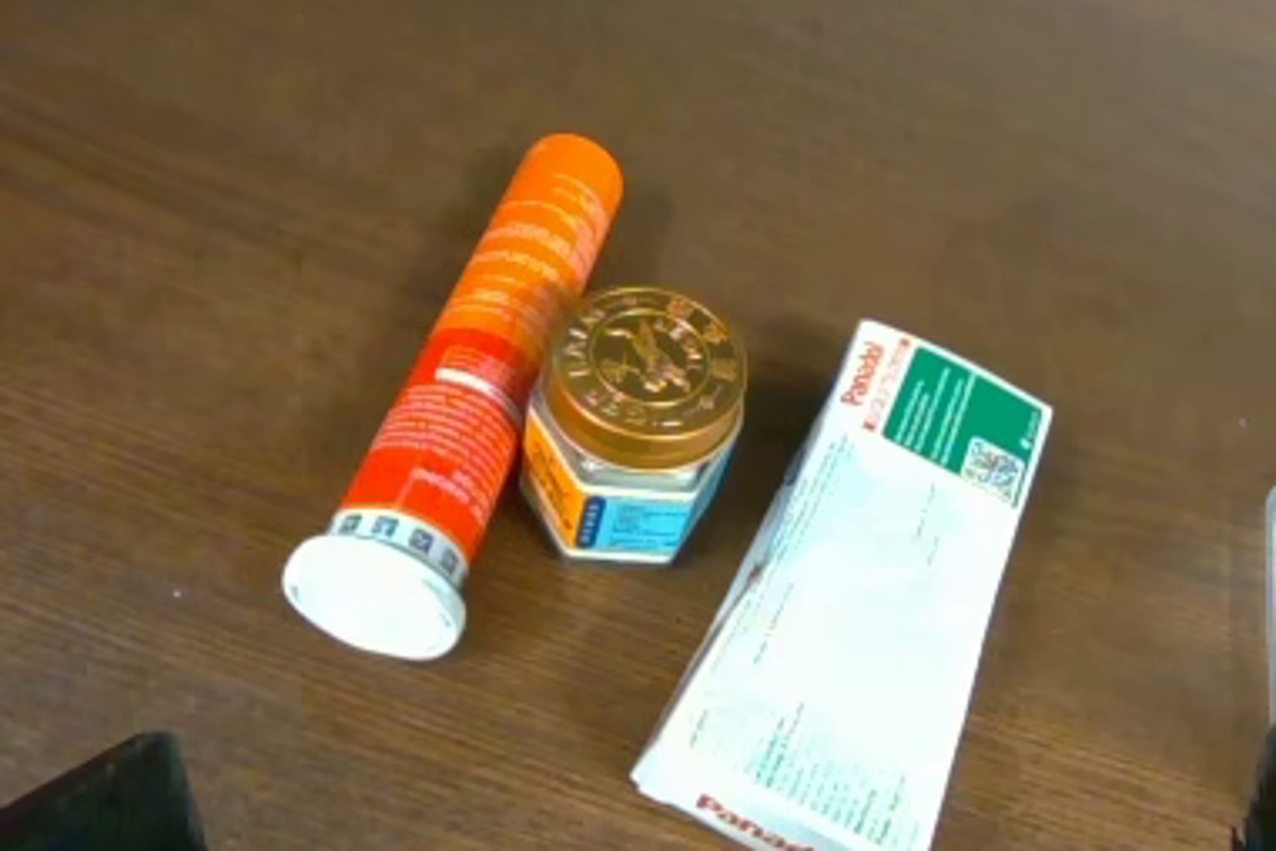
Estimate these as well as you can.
In image terms, the vertical direction the carton located at (808,735) must move to reach the orange bottle is up.
Toward the gold-capped jar located at (638,403), the carton located at (808,735) needs a camera-frame move of 3.2 centimeters left, 6.0 centimeters up and 0.8 centimeters forward.
direction to move the gold-capped jar to reach the orange bottle, left or right: left
